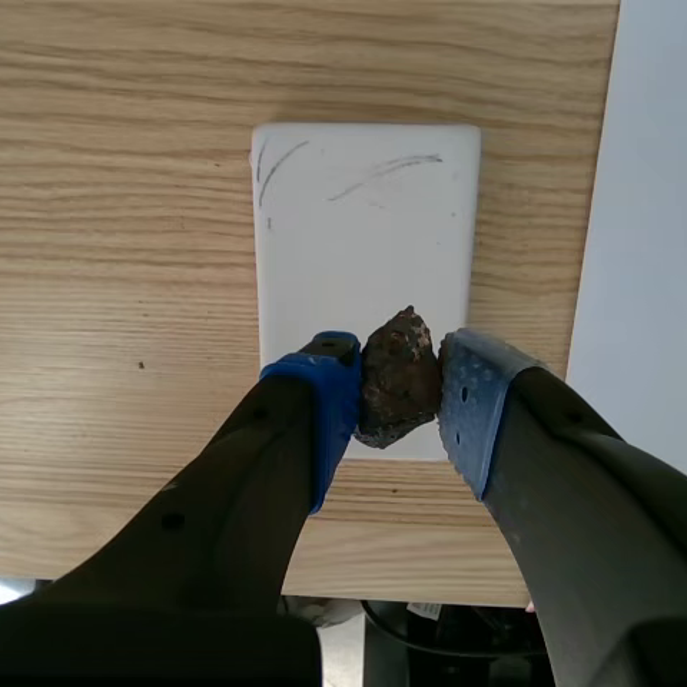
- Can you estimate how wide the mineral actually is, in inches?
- 0.7 inches
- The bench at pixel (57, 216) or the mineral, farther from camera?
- the bench
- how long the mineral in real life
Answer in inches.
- 1.3 inches
